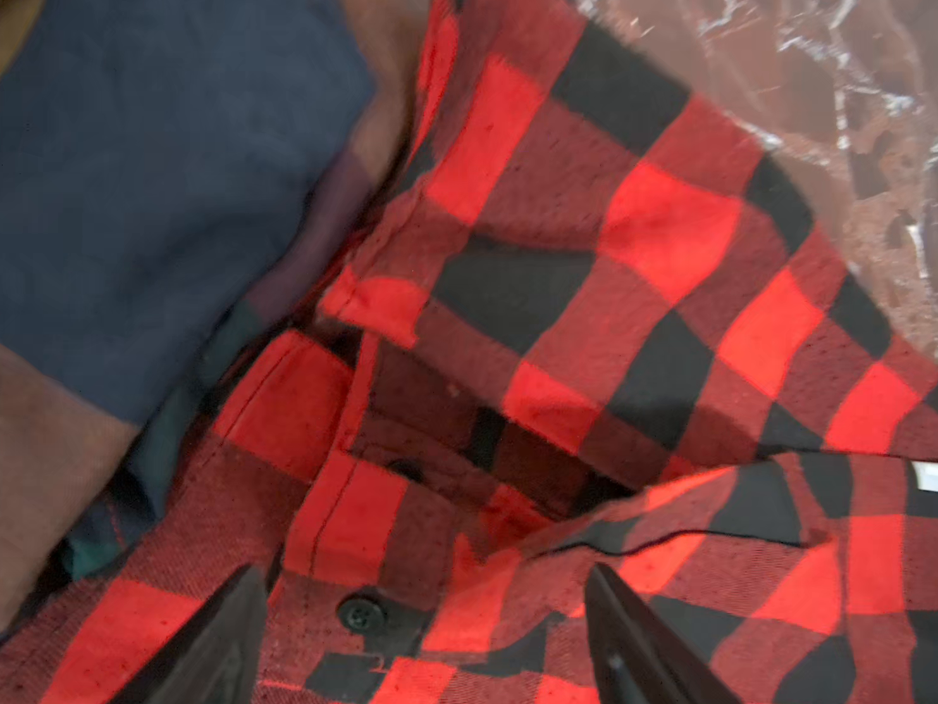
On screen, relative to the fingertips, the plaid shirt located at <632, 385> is higher.
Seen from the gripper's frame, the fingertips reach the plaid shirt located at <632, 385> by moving 72 mm to the right, 12 mm up and 63 mm forward.
